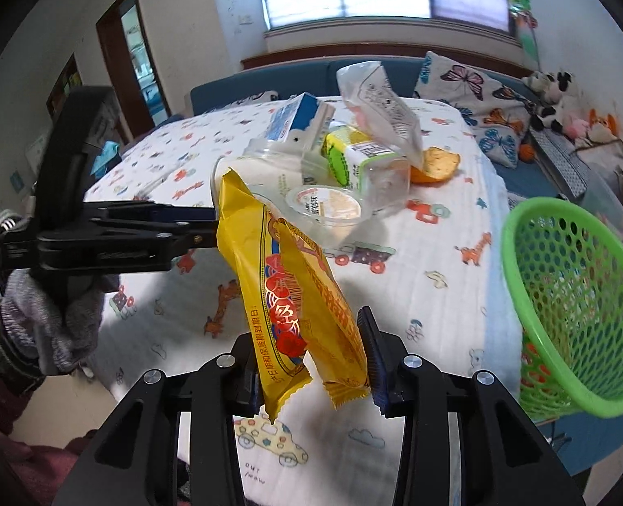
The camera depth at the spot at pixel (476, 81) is 75.0 centimetres.
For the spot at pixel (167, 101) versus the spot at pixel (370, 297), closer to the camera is the spot at pixel (370, 297).
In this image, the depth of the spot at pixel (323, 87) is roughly 115.0 centimetres.
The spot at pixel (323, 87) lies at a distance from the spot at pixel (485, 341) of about 140.2 centimetres.
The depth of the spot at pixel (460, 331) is 14.2 centimetres.
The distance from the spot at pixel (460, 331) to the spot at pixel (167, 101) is 246.0 centimetres.
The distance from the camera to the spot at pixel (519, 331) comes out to 12.7 centimetres.
